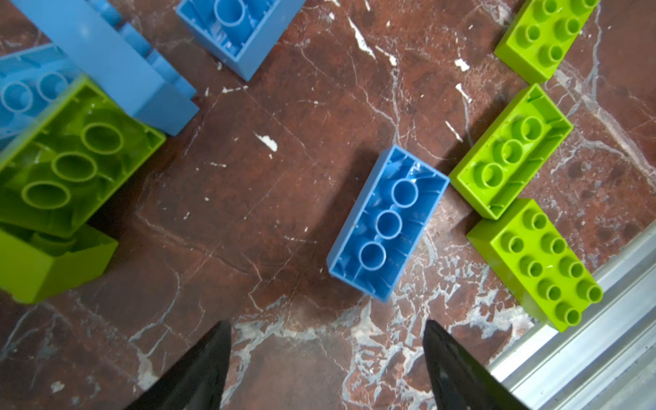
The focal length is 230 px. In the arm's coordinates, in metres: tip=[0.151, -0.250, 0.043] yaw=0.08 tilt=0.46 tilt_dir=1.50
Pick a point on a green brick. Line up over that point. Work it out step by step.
Green brick: at (511, 152)
Spot straight below the gripper: (319, 298)
Gap right in the image ≈ 0.107 m
Gap up in the image ≈ 0.077 m
Image right, in the arm's axes = (cos(yaw), sin(yaw)) = (cos(0.08), sin(0.08)) = (0.997, 0.080)
Image up, in the arm's axes = (-sin(yaw), cos(yaw)) = (-0.080, 0.997)
Move = gap right × image right + gap up × image up = 0.107 × (0.997, 0.080) + 0.077 × (-0.080, 0.997) = (0.101, 0.085) m
New position = tip + move = (0.151, -0.250) + (0.101, 0.085) = (0.252, -0.165) m
Length of the move = √(0.101² + 0.085²) = 0.132 m
Lined up before moving (within 0.02 m)? 0.132 ≥ 0.02, so no
